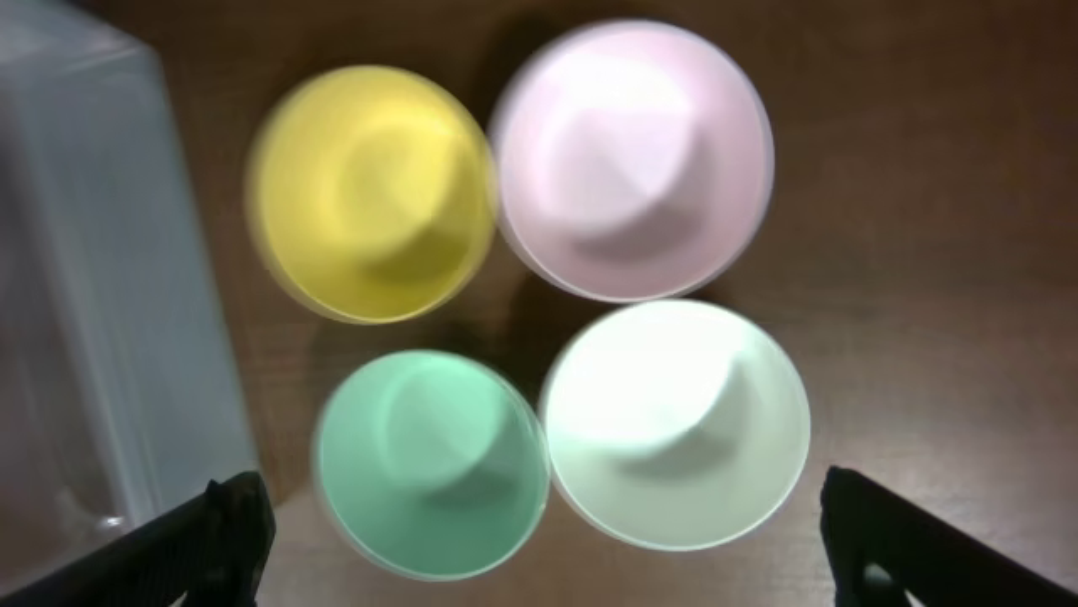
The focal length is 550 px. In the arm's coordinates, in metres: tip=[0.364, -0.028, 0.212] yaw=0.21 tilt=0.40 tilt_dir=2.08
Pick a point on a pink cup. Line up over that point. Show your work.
Pink cup: pixel (630, 132)
Where the gripper would land: (582, 349)
Error right in the image ≈ 0.025 m
Error up in the image ≈ 0.117 m
Image right, in the arm's axes = (cos(yaw), sin(yaw)) = (cos(0.21), sin(0.21)) = (0.978, 0.208)
Image up, in the arm's axes = (-sin(yaw), cos(yaw)) = (-0.208, 0.978)
Move = error right × image right + error up × image up = 0.025 × (0.978, 0.208) + 0.117 × (-0.208, 0.978) = (0.000, 0.120) m
Target = tip + move = (0.364, -0.028) + (0.000, 0.120) = (0.364, 0.092) m
Distance to move = √(0.000² + 0.120²) = 0.120 m
Lined up before the move (within 0.02 m)? 0.120 ≥ 0.02, so no
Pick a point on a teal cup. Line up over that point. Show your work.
Teal cup: pixel (432, 469)
Where the gripper would land: (582, 349)
Error right in the image ≈ -0.090 m
Error up in the image ≈ -0.077 m
Image right, in the arm's axes = (cos(yaw), sin(yaw)) = (cos(0.21), sin(0.21)) = (0.978, 0.208)
Image up, in the arm's axes = (-sin(yaw), cos(yaw)) = (-0.208, 0.978)
Move = error right × image right + error up × image up = -0.090 × (0.978, 0.208) + (-0.077) × (-0.208, 0.978) = (-0.072, -0.094) m
Target = tip + move = (0.364, -0.028) + (-0.072, -0.094) = (0.292, -0.122) m
Distance to move = √((-0.072)² + (-0.094)²) = 0.118 m
Lined up before the move (within 0.02 m)? 0.118 ≥ 0.02, so no
